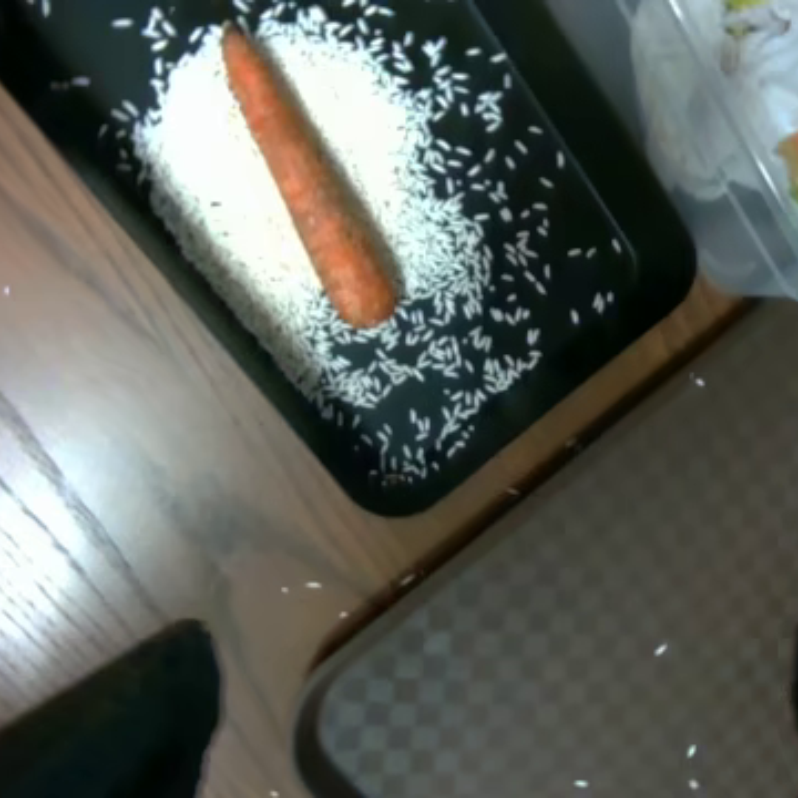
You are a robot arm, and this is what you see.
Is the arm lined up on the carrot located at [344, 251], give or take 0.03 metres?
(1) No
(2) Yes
(1)

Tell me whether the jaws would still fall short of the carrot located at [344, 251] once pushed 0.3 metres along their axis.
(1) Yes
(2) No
(2)

